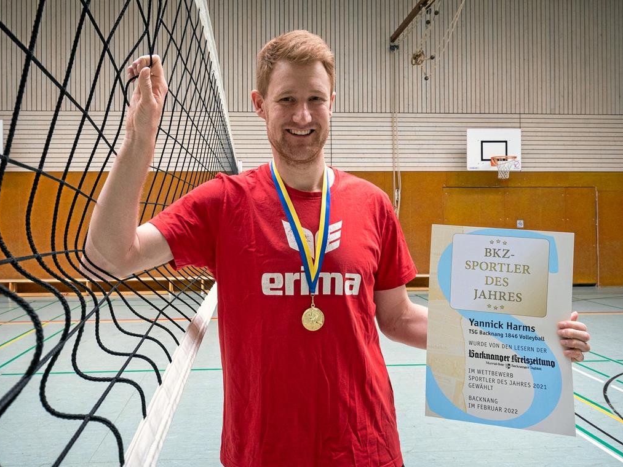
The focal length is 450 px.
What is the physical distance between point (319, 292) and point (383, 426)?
0.43 meters

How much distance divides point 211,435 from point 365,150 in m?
8.10

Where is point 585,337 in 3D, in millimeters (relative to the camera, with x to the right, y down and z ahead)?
(747, 285, 1211)

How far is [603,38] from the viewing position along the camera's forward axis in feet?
34.6

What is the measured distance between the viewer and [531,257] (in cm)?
122

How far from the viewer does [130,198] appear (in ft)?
3.16

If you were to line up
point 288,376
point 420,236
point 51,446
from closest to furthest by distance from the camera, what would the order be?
point 288,376 → point 51,446 → point 420,236

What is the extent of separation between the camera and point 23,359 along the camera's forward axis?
4.81 m

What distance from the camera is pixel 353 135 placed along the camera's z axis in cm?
1018

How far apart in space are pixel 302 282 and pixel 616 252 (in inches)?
458

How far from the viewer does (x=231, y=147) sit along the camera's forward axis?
524 cm

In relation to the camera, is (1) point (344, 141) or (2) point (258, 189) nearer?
(2) point (258, 189)

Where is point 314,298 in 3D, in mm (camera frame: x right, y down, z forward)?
(9, 183, 1252)

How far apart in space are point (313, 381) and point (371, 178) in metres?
9.27

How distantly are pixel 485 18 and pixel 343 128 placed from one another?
4.25 metres

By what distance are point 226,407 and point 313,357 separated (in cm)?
32

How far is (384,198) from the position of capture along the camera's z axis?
1.48m

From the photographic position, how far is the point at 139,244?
3.71ft

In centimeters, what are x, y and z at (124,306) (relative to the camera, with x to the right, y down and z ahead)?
(-347, 135, 827)

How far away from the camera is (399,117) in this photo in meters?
10.2

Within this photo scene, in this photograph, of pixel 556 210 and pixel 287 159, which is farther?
pixel 556 210

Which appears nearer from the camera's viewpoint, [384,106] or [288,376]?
[288,376]

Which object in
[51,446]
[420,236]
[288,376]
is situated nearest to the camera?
[288,376]
